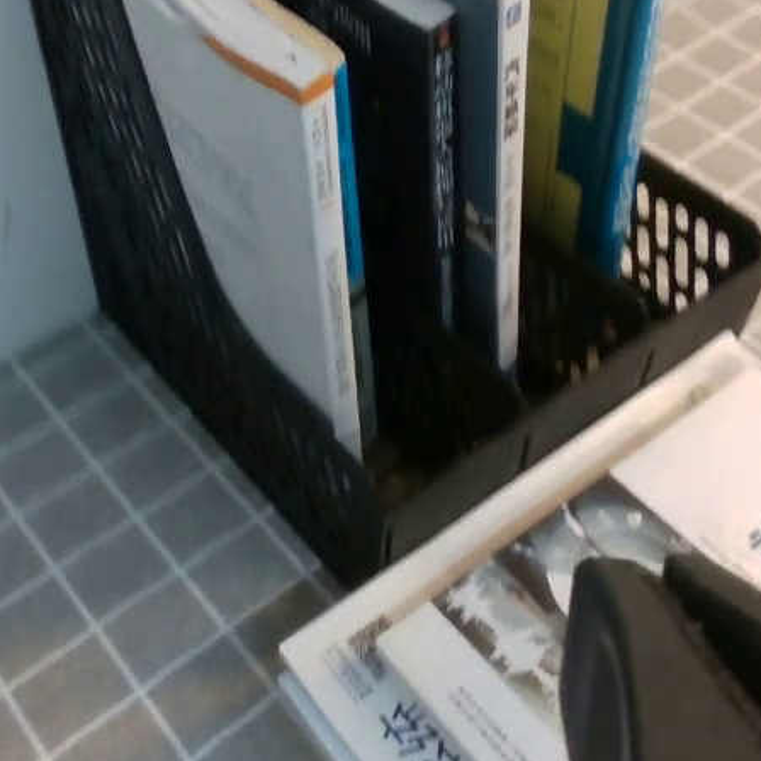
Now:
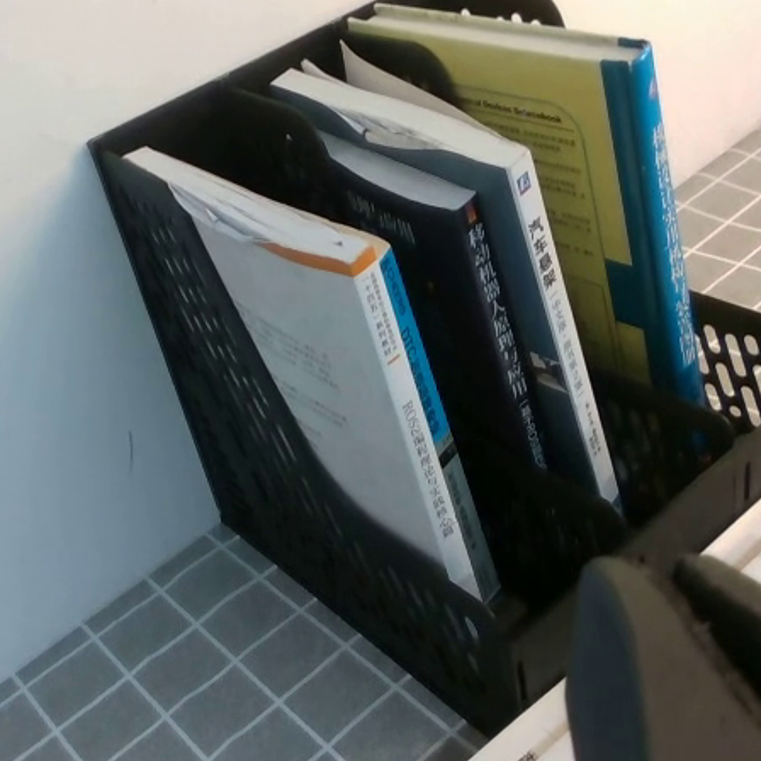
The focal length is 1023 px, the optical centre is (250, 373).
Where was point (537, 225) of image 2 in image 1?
[514, 65]
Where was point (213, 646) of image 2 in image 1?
[75, 447]
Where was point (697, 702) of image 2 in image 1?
on the gripper
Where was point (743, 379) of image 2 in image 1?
[662, 249]
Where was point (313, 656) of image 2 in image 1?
[177, 472]
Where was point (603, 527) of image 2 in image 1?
[499, 400]
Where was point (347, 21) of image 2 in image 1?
out of view
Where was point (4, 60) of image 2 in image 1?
out of view
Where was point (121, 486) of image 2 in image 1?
out of view
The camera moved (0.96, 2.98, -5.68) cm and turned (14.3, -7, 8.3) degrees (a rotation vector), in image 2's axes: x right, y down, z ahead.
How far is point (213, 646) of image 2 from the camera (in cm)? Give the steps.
Same point in image 1: (75, 447)
Lens distortion: small
Corrected for the turn = (75, 447) rotated by (-14.3, 7, -8.3) degrees = (228, 728)
Parallax in y = 728 - 646 = 82 px
Pixels from centre = 728 - 373 = 355 px
Depth = (focal length · move down - pixels from centre · move ahead) / parallax = (1023 · 2.98 - 355 · (-5.68)) / 82 = (3048.54 - (-2016.4)) / 82 = 5064.94 / 82 = 61.8 cm
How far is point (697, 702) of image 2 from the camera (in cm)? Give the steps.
Same point in image 1: it moves with the camera, so can't triangulate
Depth by eye ≈ 8.0 cm
